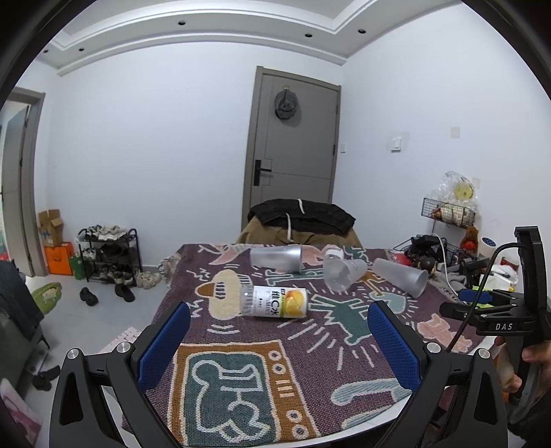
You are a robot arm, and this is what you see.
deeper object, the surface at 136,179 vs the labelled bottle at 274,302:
The surface at 136,179.
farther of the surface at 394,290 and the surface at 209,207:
The surface at 209,207.
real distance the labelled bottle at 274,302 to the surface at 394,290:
39cm.
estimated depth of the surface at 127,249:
156cm.
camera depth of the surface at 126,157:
147cm.
